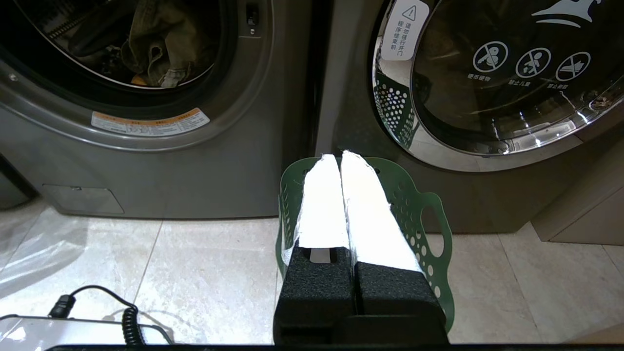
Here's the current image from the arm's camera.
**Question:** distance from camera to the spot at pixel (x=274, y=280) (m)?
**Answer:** 0.807 m

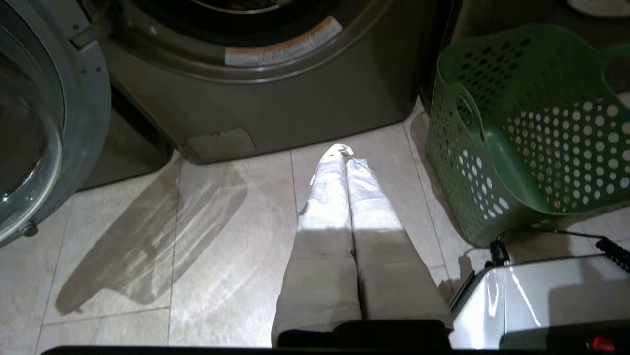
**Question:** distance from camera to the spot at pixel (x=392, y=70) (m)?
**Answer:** 0.715 m

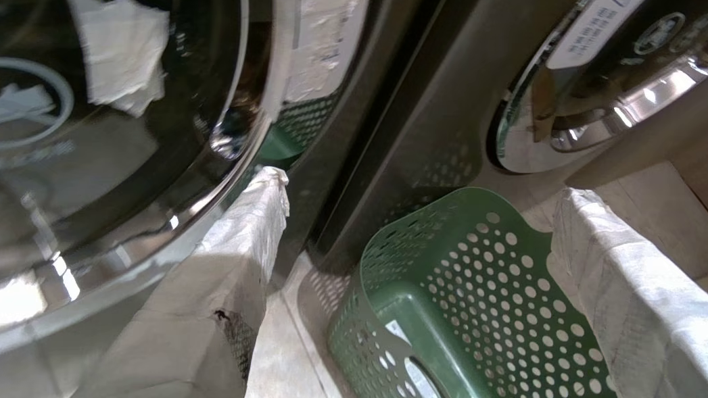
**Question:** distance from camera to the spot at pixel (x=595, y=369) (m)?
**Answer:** 0.539 m

